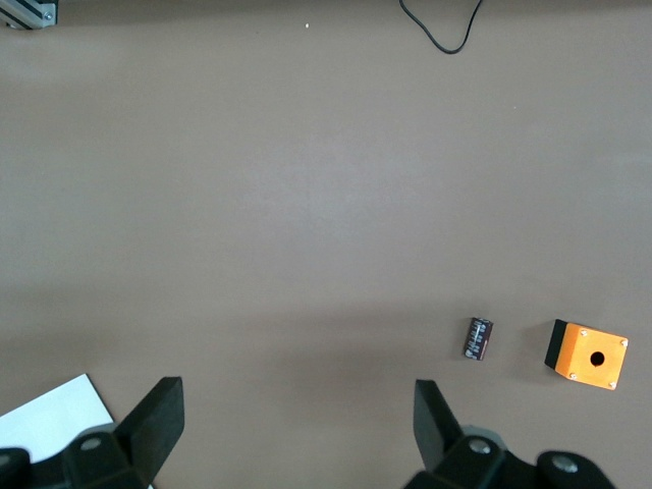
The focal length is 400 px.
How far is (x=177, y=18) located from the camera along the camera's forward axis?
0.624 meters

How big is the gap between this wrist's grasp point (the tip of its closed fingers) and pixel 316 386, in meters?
0.503

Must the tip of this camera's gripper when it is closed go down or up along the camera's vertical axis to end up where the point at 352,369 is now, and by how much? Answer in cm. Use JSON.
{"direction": "down", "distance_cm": 13.9}

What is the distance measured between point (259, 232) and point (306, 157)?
0.464 ft

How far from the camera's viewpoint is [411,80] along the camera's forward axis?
618 mm

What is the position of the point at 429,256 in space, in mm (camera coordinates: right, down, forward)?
(160, 16, 626)

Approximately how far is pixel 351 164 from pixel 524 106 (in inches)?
11.24

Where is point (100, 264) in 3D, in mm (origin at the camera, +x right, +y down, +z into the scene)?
(-373, 30, 640)

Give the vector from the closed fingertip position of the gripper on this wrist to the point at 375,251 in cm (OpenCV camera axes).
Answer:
(8.5, -5.2, 46.5)

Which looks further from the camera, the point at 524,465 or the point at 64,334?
the point at 64,334

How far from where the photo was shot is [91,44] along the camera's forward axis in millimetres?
628

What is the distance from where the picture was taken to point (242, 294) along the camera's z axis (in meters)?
0.636

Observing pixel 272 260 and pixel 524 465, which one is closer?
pixel 524 465

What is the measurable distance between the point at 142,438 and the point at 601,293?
2.311 feet

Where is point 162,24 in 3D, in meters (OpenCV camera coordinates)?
(-0.266, -0.354, 0.625)

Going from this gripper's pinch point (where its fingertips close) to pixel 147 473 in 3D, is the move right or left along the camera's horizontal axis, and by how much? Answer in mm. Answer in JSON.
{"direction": "left", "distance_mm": 44}

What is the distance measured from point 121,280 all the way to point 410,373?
1.613 feet

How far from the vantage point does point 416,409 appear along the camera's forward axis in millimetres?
147

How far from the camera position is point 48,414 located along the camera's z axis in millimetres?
540

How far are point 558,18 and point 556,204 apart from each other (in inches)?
11.39

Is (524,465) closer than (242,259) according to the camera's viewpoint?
Yes

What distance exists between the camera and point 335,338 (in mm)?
634

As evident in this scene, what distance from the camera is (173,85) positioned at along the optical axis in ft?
2.059

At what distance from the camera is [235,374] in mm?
640

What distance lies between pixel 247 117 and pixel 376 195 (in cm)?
24.0
